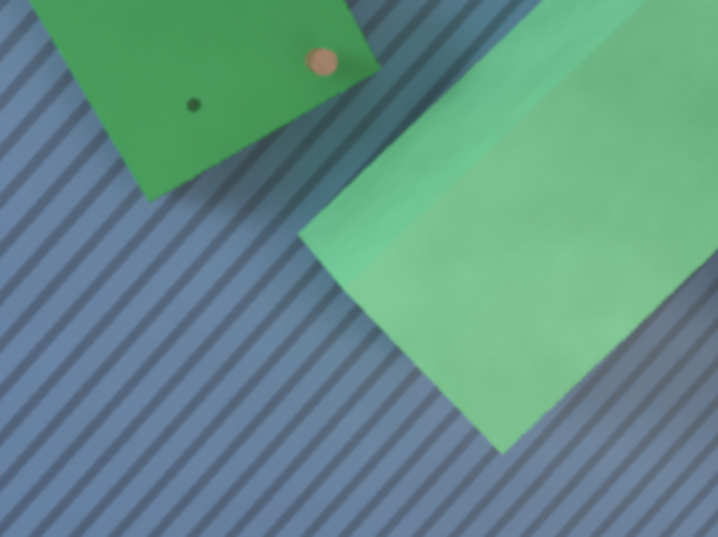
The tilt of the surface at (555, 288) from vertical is 90°.
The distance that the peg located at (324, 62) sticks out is 1.2 centimeters.
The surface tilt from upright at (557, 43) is 0°.
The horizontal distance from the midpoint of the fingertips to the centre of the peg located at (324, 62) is 6.9 centimeters.
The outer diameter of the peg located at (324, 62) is 0.9 centimeters.
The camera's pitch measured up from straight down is 18°.
